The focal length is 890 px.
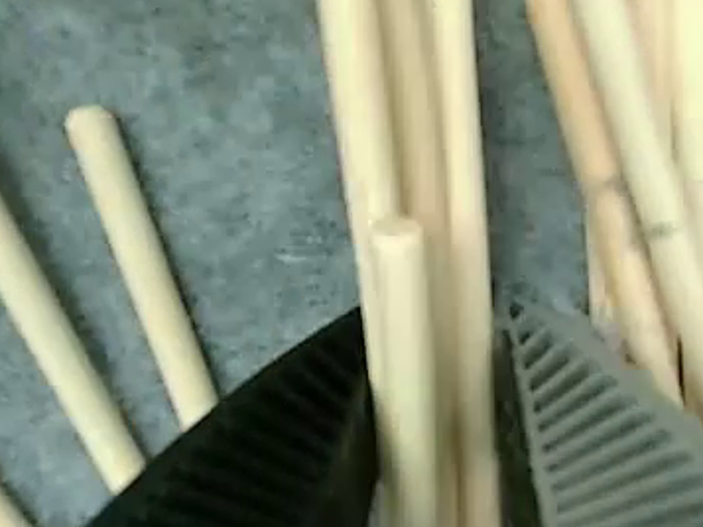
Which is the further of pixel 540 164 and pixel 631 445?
pixel 540 164

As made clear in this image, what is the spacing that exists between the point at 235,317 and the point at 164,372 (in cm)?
1.4

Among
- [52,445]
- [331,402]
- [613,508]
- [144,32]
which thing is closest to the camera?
[613,508]

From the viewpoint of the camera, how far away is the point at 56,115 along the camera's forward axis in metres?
0.142

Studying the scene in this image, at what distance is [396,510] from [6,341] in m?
0.074

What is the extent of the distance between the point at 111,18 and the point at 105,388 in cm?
6.2

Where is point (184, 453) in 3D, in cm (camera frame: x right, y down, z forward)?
(-1.8, 2.1, 10.4)

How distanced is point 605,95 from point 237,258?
65 millimetres

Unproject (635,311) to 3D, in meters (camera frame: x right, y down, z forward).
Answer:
(0.044, 0.008, 0.137)

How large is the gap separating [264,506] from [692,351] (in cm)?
7.1

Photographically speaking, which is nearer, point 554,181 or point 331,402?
point 331,402

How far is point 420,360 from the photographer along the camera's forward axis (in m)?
0.111

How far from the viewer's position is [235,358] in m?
0.156

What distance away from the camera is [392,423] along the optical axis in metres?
0.115

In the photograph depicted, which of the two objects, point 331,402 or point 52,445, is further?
point 52,445

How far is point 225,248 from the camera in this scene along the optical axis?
0.148 metres

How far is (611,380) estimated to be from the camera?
10.9cm

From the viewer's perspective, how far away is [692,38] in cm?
12.6

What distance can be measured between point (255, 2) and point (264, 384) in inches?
2.21

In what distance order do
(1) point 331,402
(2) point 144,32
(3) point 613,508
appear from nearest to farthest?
(3) point 613,508 → (1) point 331,402 → (2) point 144,32

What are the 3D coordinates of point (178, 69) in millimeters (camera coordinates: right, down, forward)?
(-26, -29, 137)

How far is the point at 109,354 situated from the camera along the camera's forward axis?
15.8 cm

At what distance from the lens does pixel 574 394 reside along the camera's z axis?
10.7 centimetres
